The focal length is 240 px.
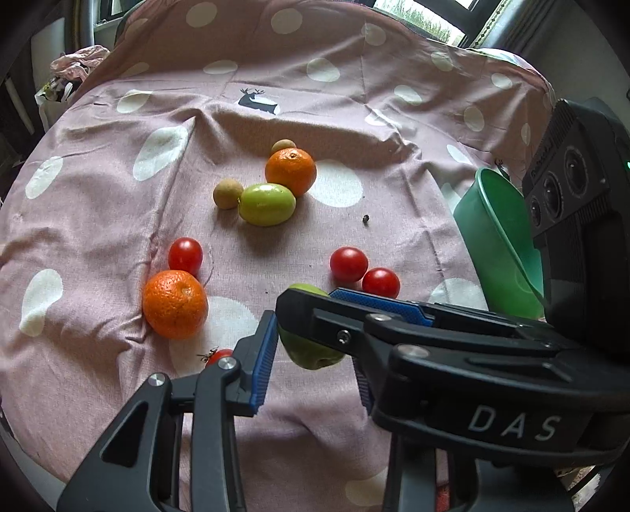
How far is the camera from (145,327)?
11.4 cm

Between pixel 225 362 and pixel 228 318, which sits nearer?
pixel 225 362

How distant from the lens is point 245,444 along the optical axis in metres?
0.09

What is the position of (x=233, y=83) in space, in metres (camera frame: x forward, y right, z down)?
(0.301, -0.134, -0.282)

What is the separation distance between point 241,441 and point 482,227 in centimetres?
25.0

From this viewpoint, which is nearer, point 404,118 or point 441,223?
point 441,223

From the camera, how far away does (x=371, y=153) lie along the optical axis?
26.8 centimetres

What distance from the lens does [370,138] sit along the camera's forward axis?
0.856 feet

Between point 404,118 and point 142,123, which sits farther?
point 404,118

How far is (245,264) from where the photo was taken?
0.583 ft

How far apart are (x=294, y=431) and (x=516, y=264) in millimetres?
208

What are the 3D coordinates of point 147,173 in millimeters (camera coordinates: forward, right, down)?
(167, -150, -74)

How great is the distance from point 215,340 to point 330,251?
11.6 centimetres

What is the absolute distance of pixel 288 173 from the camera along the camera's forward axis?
0.629ft

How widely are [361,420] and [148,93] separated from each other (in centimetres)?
44.0

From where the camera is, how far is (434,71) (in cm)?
40.9

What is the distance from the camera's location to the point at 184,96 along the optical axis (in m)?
0.23
